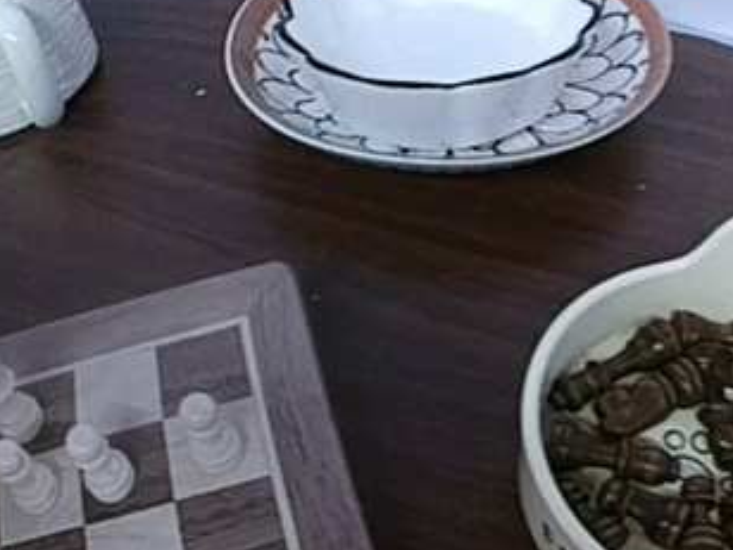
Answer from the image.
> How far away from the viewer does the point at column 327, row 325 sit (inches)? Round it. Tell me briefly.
The point at column 327, row 325 sits about 12 inches away.
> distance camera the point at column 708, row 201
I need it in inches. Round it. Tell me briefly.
The depth is 13 inches.
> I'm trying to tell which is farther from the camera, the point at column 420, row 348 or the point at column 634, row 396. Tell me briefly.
The more distant is the point at column 420, row 348.
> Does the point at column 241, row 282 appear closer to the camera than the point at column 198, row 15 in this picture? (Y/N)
Y
